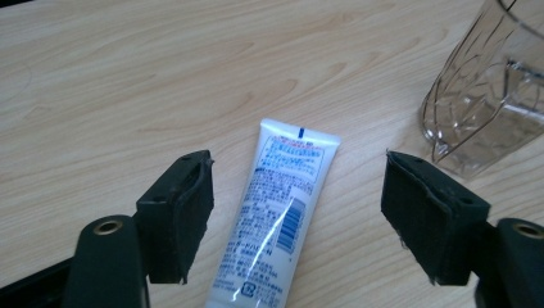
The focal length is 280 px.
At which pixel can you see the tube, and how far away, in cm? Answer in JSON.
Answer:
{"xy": [279, 213], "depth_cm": 15.8}

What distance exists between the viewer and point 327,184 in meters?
0.201

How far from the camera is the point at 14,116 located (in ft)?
0.783

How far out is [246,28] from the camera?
0.940ft

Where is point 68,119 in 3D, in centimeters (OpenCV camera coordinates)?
(-17.3, -2.9, 23.5)

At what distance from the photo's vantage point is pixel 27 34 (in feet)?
0.956

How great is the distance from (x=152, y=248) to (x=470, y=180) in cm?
21.6

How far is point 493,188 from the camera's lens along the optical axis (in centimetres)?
19.6

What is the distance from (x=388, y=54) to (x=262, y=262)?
0.224 meters

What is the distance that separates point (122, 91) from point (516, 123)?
0.281 metres

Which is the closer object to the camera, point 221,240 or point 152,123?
point 221,240

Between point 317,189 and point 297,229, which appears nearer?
point 297,229

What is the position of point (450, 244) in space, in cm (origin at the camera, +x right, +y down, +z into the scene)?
(4.4, 2.2, 6.8)

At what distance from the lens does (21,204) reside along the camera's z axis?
199 millimetres

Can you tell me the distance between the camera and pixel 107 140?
224 millimetres

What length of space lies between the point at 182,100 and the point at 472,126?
0.698 ft

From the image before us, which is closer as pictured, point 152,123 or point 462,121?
point 462,121

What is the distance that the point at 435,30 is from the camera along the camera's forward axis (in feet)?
0.913
